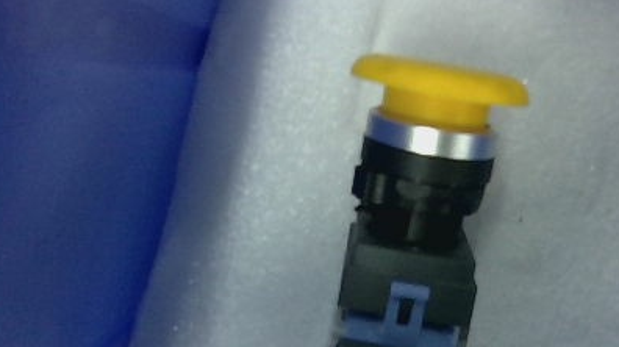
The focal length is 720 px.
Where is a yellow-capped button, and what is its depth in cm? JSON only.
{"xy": [438, 96], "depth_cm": 14.7}
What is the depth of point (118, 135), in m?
0.147
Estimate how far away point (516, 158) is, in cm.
18.6
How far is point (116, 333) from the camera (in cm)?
18.3
